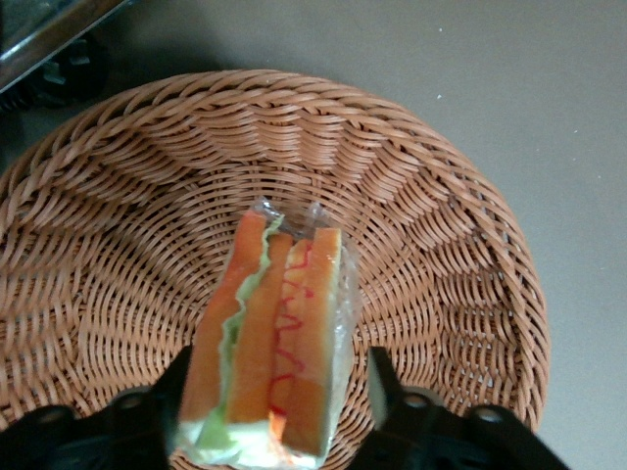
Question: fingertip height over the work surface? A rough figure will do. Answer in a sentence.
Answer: The drop is 7 cm.

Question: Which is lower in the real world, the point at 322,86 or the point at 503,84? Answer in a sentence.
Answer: The point at 503,84 is lower.

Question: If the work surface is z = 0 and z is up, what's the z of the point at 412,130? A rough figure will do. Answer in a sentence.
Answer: Its height is 5 cm.

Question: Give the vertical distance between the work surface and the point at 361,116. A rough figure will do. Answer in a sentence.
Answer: Its height is 5 cm.

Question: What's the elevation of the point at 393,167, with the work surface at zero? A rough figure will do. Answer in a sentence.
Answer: Its height is 4 cm.

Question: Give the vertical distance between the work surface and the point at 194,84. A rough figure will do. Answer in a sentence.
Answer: It's 5 cm up.

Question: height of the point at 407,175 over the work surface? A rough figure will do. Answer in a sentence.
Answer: Its height is 4 cm.

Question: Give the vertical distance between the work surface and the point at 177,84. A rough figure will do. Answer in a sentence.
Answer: It's 5 cm up.

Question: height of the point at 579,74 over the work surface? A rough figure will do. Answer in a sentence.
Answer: It's 0 cm up.

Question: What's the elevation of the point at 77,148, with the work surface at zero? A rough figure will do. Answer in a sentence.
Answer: It's 5 cm up.

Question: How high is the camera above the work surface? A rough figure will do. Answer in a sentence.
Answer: The camera is at 23 cm.

